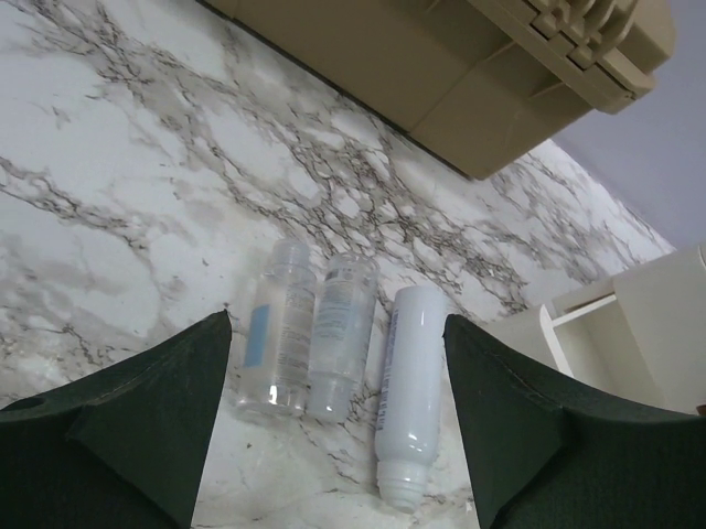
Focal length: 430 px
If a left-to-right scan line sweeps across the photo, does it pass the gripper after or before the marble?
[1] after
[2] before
1

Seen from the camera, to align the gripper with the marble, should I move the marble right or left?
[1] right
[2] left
1

